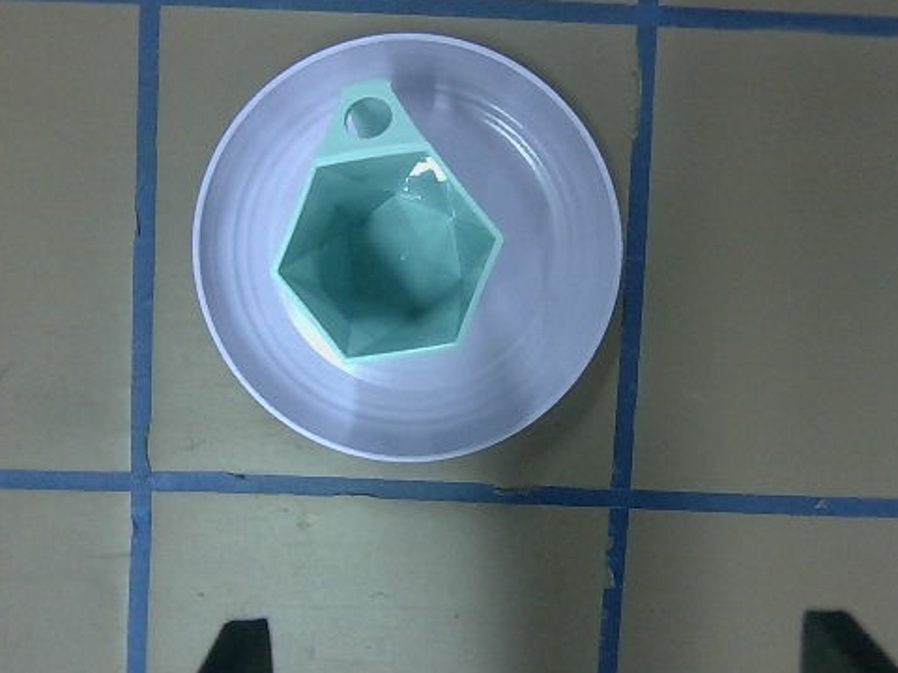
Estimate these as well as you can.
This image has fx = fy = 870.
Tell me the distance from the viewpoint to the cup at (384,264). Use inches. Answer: 17 inches.
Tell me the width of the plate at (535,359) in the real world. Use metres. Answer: 0.20 metres.
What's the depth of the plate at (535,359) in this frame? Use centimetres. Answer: 43 centimetres.
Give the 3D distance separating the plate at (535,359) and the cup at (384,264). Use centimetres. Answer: 9 centimetres.
